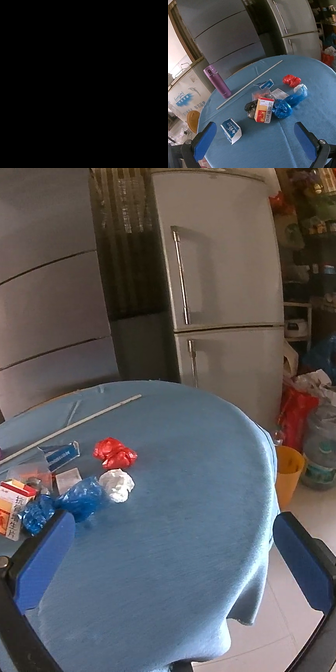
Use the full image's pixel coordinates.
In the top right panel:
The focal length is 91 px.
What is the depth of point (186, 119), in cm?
135.2
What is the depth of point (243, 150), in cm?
27.9
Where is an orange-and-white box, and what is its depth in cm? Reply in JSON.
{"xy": [263, 111], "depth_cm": 30.7}
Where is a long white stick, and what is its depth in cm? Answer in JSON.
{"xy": [254, 79], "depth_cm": 58.4}
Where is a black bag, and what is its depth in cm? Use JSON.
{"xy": [250, 108], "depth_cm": 35.5}
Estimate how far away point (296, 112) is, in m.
0.31
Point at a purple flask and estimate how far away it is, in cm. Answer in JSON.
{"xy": [218, 82], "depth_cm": 48.7}
